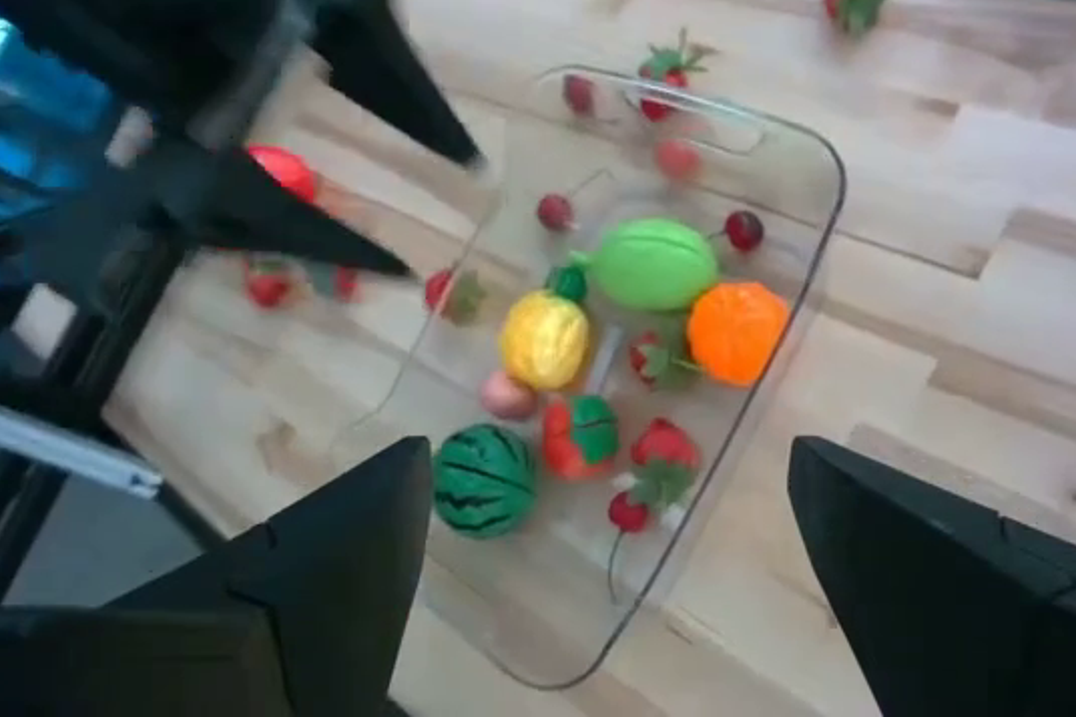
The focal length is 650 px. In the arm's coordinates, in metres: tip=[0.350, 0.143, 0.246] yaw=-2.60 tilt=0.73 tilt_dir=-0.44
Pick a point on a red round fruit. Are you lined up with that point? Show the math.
Red round fruit: pixel (555, 211)
Where the gripper would land if lowered vertically: (806, 489)
Gap right in the picture ≈ -0.135 m
Gap up in the picture ≈ 0.171 m
Picture right, in the arm's axes = (cos(yaw), sin(yaw)) = (cos(-2.60), sin(-2.60)) = (-0.857, -0.516)
Picture up, in the arm's axes = (-sin(yaw), cos(yaw)) = (0.516, -0.857)
Move = gap right × picture right + gap up × picture up = -0.135 × (-0.857, -0.516) + 0.171 × (0.516, -0.857) = (0.204, -0.077) m
Target = tip + move = (0.350, 0.143) + (0.204, -0.077) = (0.554, 0.066) m
Length of the move = √(0.204² + (-0.077)²) = 0.218 m
Lined up (within 0.02 m)? 0.218 ≥ 0.02, so no
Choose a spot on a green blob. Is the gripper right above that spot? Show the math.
Green blob: pixel (482, 462)
Where the gripper would land if lowered vertically: (806, 489)
Gap right in the picture ≈ -0.152 m
Gap up in the picture ≈ 0.013 m
Picture right, in the arm's axes = (cos(yaw), sin(yaw)) = (cos(-2.60), sin(-2.60)) = (-0.857, -0.516)
Picture up, in the arm's axes = (-sin(yaw), cos(yaw)) = (0.516, -0.857)
Move = gap right × picture right + gap up × picture up = -0.152 × (-0.857, -0.516) + 0.013 × (0.516, -0.857) = (0.137, 0.067) m
Target = tip + move = (0.350, 0.143) + (0.137, 0.067) = (0.487, 0.210) m
Length of the move = √(0.137² + 0.067²) = 0.153 m
Lined up (within 0.02 m)? 0.153 ≥ 0.02, so no
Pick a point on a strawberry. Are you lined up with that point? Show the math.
Strawberry: pixel (675, 61)
Where the gripper would land if lowered vertically: (806, 489)
Gap right in the picture ≈ -0.052 m
Gap up in the picture ≈ 0.249 m
Picture right, in the arm's axes = (cos(yaw), sin(yaw)) = (cos(-2.60), sin(-2.60)) = (-0.857, -0.516)
Picture up, in the arm's axes = (-sin(yaw), cos(yaw)) = (0.516, -0.857)
Move = gap right × picture right + gap up × picture up = -0.052 × (-0.857, -0.516) + 0.249 × (0.516, -0.857) = (0.173, -0.187) m
Target = tip + move = (0.350, 0.143) + (0.173, -0.187) = (0.523, -0.044) m
Length of the move = √(0.173² + (-0.187)²) = 0.255 m
Lined up (within 0.02 m)? 0.255 ≥ 0.02, so no
